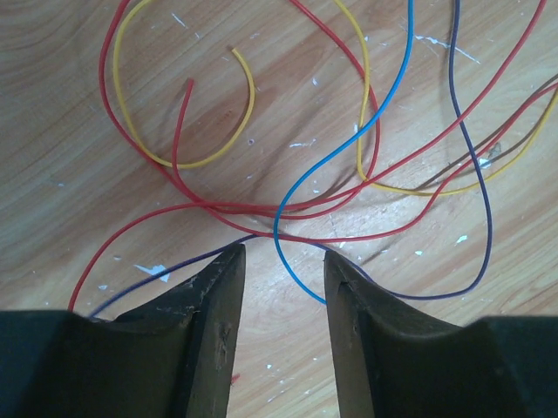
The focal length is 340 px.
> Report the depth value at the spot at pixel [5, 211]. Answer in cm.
The z-distance from the camera to the spot at pixel [5, 211] is 15.2 centimetres.
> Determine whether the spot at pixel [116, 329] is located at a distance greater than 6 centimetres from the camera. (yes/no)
No.
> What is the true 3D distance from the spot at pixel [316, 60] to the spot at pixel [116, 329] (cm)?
Straight-line distance, the spot at pixel [316, 60] to the spot at pixel [116, 329]: 14.1 centimetres.
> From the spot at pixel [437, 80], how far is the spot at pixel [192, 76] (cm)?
The direct distance between the spot at pixel [437, 80] and the spot at pixel [192, 76] works out to 11.4 centimetres.
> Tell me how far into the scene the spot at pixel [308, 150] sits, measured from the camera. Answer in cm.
Along the camera's viewing axis, the spot at pixel [308, 150] is 16.3 centimetres out.
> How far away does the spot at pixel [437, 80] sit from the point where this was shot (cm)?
Seen from the camera, the spot at pixel [437, 80] lies at a depth of 16.1 centimetres.
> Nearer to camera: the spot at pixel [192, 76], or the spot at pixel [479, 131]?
In the depth comparison of the spot at pixel [192, 76] and the spot at pixel [479, 131], the closer one is the spot at pixel [192, 76].
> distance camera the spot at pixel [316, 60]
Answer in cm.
The depth of the spot at pixel [316, 60] is 15.1 centimetres.
